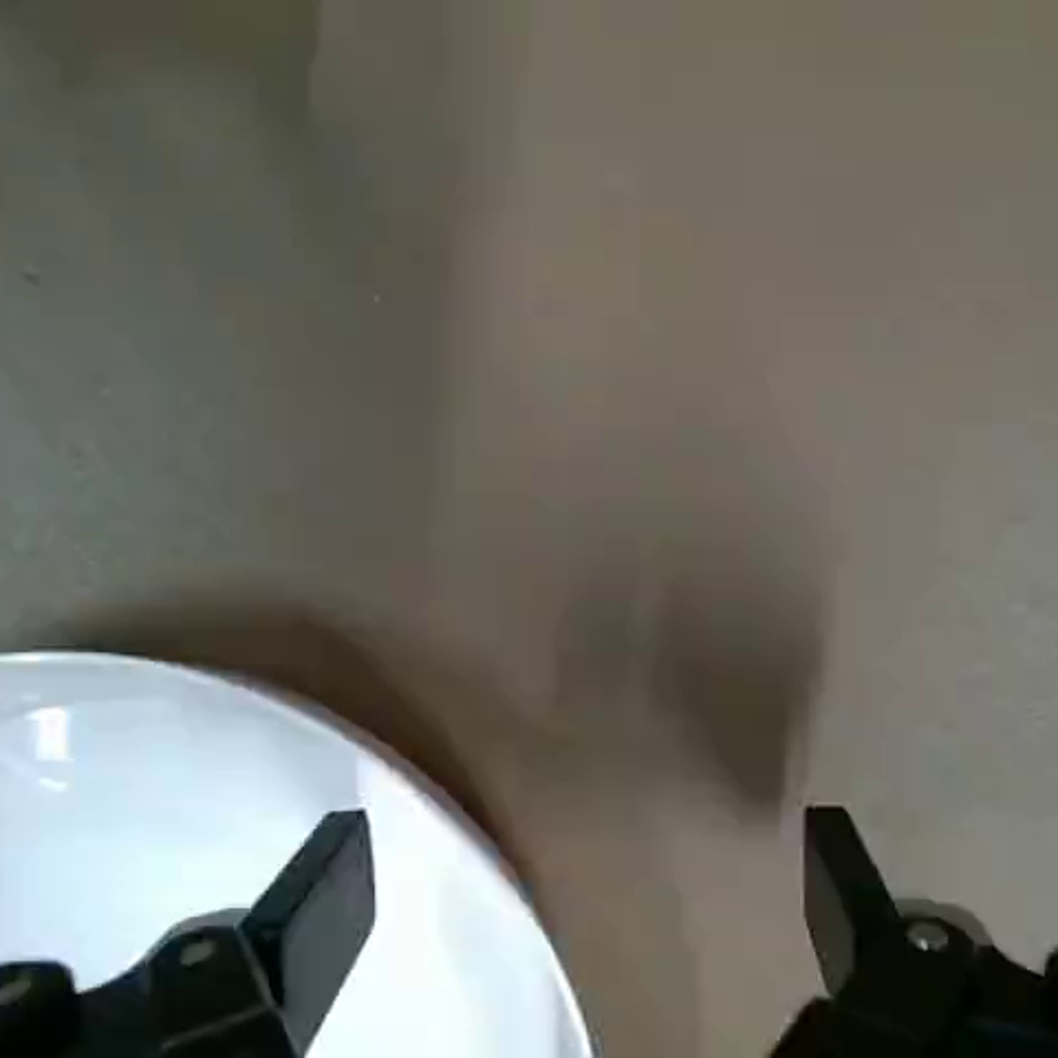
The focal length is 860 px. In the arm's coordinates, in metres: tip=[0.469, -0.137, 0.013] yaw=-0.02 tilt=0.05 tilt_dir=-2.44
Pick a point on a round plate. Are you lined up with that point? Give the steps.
Round plate: at (122, 799)
Spot straight below the gripper: (601, 799)
Error right in the picture ≈ -0.097 m
Error up in the picture ≈ -0.001 m
Picture right, in the arm's axes = (cos(yaw), sin(yaw)) = (cos(-0.02), sin(-0.02)) = (1.000, -0.020)
Picture up, in the arm's axes = (-sin(yaw), cos(yaw)) = (0.020, 1.000)
Move = error right × picture right + error up × picture up = -0.097 × (1.000, -0.020) + (-0.001) × (0.020, 1.000) = (-0.097, 0.001) m
Target = tip + move = (0.469, -0.137) + (-0.097, 0.001) = (0.372, -0.136) m
Length of the move = √((-0.097)² + 0.001²) = 0.097 m
Lined up (within 0.02 m)? 0.097 ≥ 0.02, so no
